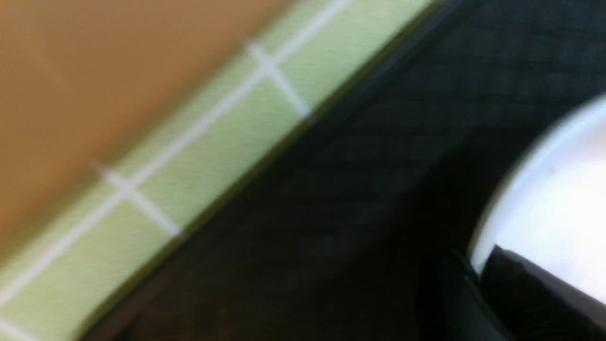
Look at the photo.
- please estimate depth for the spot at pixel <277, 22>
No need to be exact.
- about 110 millimeters
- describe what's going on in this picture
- it's a blurry close-up with an orange-brown area in one corner, a green strip crossed by pale lines, and a large dark surface. a whitish object sits at the right side, with a dark gripper part near the bottom right.
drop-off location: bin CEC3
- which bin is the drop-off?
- bin CEC3
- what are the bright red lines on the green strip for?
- the lines on the green strip are actually white, not red, and it's not clear what they're for.
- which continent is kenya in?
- kenya is in africa.
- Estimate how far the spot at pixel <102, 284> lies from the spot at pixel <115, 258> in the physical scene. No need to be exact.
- about 8 millimeters
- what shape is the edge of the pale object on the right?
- curved, like part of a circle
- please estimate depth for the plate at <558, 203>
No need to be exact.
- about 133 millimeters
